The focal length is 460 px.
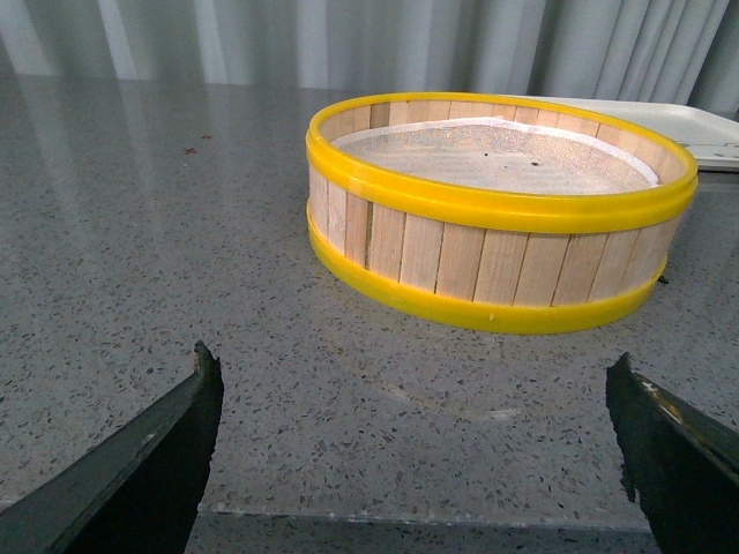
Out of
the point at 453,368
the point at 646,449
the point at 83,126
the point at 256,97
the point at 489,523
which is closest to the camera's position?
the point at 646,449

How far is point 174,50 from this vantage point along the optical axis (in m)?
0.71

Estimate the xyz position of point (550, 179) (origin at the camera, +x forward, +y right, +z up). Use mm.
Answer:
(315, 124, 72)

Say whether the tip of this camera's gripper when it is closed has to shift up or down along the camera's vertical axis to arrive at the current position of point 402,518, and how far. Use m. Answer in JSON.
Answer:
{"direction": "down", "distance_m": 0.050}

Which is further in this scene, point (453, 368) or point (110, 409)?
point (453, 368)

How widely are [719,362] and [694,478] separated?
16.6 cm

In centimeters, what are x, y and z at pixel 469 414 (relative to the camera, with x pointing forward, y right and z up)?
(17.3, 3.8, -4.9)

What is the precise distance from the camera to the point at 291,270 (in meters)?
0.25

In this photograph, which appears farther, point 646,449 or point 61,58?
point 61,58

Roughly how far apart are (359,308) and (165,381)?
93 mm

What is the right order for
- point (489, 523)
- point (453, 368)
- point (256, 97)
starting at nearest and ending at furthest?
point (489, 523) < point (453, 368) < point (256, 97)

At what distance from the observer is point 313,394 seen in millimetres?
178

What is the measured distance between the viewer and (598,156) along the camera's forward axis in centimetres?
32.7

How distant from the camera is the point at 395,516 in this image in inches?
5.47

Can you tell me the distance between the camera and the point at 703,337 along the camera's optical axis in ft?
0.73

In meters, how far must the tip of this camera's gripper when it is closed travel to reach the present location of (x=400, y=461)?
0.07

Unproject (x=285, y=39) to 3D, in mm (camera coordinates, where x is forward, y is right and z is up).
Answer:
(701, -127, 374)

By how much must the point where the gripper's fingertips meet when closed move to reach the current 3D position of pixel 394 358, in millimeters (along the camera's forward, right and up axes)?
(97, 2, -11)

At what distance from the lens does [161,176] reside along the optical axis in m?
0.37

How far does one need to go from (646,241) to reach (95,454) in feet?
0.72

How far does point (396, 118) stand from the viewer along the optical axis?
356 mm

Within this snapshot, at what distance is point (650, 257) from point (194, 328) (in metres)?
0.22

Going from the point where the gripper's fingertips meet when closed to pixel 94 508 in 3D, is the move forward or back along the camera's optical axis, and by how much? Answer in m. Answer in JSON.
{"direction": "back", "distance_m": 0.041}

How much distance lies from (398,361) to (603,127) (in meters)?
0.25

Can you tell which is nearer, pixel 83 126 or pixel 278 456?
pixel 278 456

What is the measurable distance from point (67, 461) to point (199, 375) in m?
0.10

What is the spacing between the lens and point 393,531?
0.14 meters
